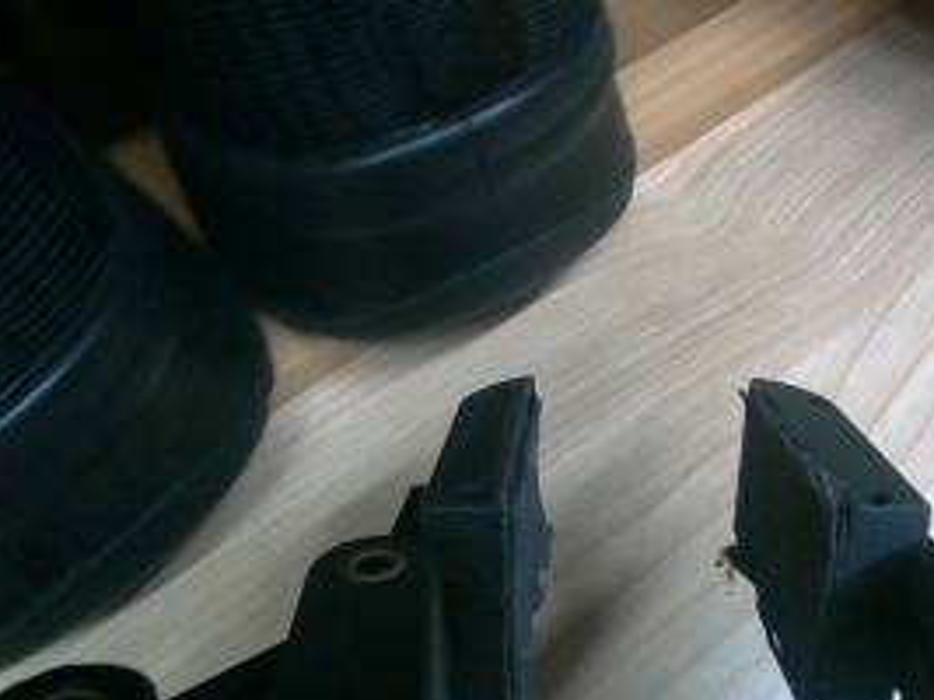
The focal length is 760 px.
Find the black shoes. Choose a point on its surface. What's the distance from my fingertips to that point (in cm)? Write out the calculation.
Where the fingertips would meet: at (635, 471), depth ≈ 11.4 cm
Black shoes: at (358, 159), depth ≈ 10.7 cm
Ahead = object depth − fingertip depth = 10.7 − 11.4 = -0.7 cm
Right of the fingertips ≈ -3.9 cm
Down from the fingertips ≈ -4.4 cm
Straight-line distance = √(ahead² + right² + down²) = √((-0.7)² + (-3.9)² + (-4.4)²) = 5.9 cm
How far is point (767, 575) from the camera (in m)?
0.087
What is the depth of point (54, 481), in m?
0.095
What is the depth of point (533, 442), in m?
0.093
